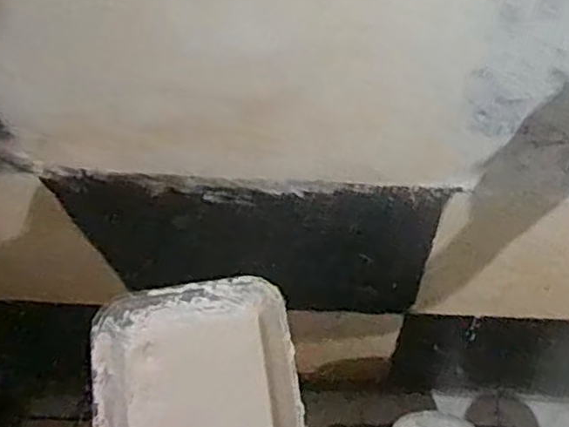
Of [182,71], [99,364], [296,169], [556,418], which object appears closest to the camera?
[99,364]

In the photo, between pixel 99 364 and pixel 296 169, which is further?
pixel 296 169

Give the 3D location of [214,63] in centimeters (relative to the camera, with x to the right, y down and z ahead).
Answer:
(-5.2, -11.6, 53.0)

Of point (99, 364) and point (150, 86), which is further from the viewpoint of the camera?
point (150, 86)

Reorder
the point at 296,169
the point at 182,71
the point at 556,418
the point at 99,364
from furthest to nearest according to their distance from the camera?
1. the point at 556,418
2. the point at 296,169
3. the point at 182,71
4. the point at 99,364

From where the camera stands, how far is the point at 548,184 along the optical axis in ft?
2.050

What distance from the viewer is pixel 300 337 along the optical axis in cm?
109.7

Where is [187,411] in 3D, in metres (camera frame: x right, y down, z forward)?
(-0.061, 0.128, 0.451)

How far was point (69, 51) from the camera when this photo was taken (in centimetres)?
54.6

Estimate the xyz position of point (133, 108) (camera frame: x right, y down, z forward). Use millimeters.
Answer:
(-126, -90, 599)

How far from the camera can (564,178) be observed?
61.1 centimetres

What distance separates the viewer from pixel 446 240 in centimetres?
75.2

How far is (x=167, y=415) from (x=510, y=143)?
1.169ft

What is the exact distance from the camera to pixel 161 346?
1.522 feet

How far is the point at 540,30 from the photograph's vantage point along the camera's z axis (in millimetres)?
446

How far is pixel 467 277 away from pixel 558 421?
68.9cm

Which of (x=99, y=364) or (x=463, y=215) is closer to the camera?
(x=99, y=364)

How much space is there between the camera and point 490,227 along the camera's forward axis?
71.8 cm

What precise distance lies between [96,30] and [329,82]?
177mm

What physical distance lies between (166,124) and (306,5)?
20.8 centimetres

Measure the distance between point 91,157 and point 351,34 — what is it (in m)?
0.310

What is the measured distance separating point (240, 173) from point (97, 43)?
18.5 cm

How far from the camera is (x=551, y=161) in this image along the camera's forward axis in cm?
59.3
